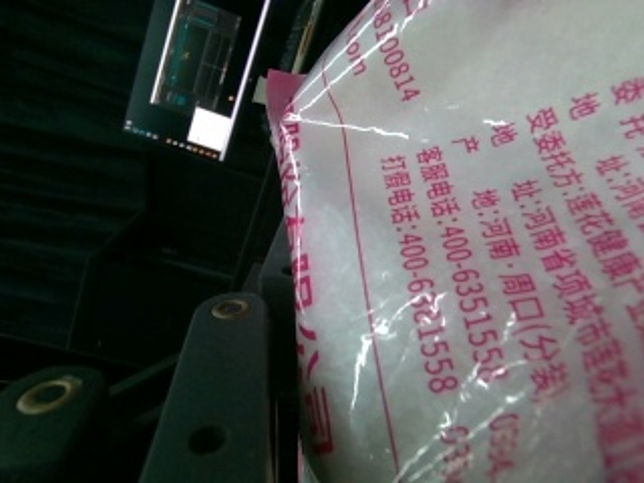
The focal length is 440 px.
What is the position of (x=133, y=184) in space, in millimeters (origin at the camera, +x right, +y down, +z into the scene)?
(-922, -284, 2234)

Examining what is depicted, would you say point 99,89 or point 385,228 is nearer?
point 385,228

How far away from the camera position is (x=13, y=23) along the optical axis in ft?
6.764

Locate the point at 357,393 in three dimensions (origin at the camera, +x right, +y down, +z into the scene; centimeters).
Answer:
(0.6, 2.4, 7.0)

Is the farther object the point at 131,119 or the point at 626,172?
the point at 131,119

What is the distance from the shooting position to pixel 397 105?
95 mm

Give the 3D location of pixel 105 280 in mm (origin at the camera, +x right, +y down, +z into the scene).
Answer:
(-850, 155, 1797)

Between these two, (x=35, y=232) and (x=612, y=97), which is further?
(x=35, y=232)

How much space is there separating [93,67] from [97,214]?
0.696 m

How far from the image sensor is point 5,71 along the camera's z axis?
2097mm

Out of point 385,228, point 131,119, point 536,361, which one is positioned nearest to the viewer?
point 536,361

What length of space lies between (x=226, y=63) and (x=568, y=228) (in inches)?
78.70

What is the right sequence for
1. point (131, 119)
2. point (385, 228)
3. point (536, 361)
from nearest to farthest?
point (536, 361), point (385, 228), point (131, 119)

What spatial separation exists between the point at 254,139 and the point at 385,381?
1.982m

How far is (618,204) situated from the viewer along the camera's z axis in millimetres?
74

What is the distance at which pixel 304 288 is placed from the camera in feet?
0.271

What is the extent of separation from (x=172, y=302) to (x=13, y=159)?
3.672 ft

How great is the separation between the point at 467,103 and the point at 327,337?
0.058 meters

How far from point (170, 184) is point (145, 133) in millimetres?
232

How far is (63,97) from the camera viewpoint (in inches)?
83.98

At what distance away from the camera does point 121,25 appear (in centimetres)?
208.8

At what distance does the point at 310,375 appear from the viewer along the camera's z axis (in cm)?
7.5

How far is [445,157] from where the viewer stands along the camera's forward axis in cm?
8.9
